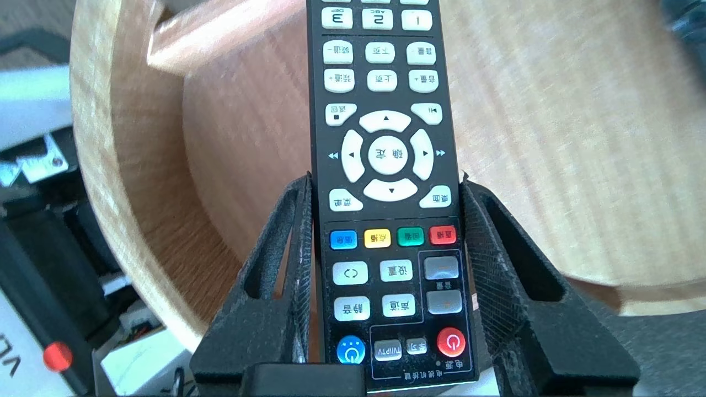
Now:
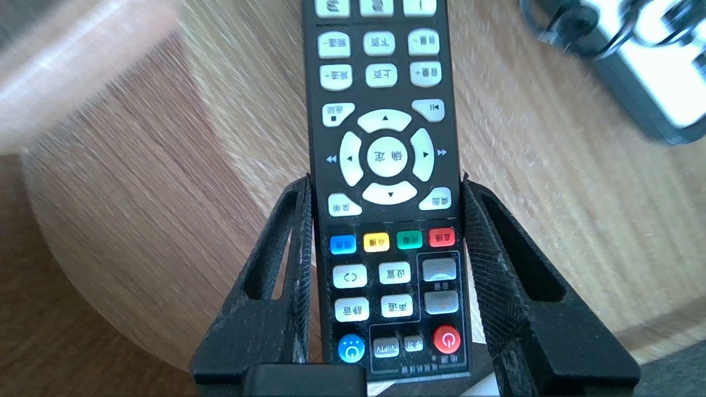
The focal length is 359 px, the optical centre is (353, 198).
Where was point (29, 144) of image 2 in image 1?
[195, 68]
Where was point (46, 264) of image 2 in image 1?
[186, 174]
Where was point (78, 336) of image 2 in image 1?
[205, 237]
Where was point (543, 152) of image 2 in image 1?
[642, 122]
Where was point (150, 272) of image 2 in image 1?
[265, 196]
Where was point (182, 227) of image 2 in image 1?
[299, 161]
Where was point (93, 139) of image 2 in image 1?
[244, 74]
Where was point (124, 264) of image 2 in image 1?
[245, 186]
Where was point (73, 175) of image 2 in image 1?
[221, 102]
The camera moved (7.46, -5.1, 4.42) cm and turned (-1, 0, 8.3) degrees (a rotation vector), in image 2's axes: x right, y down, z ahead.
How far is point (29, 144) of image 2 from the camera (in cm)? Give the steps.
Match in image 1: (195, 68)
Lens distortion: small
With the camera's turn undone = (195, 68) rotated by (1, 0, -8.3) degrees = (176, 85)
Shift in x = 176 - 29 = 147 px
Pixels from centre = 176 - 353 = -177 px
Depth = (focal length × move right - pixels from centre × move ahead) / shift = (359 × 7.46 - (-177) × 4.42) / 147 = (2678.14 - (-782.34)) / 147 = 3460.48 / 147 = 23.5 cm
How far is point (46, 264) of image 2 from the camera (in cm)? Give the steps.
Match in image 1: (186, 174)
Lens distortion: small
With the camera's turn undone = (186, 174) rotated by (1, 0, -8.3) degrees = (184, 192)
Shift in x = 184 - 46 = 138 px
Pixels from centre = 184 - 353 = -169 px
Depth = (focal length × move right - pixels from centre × move ahead) / shift = (359 × 7.46 - (-169) × 4.42) / 138 = (2678.14 - (-746.98)) / 138 = 3425.12 / 138 = 24.8 cm
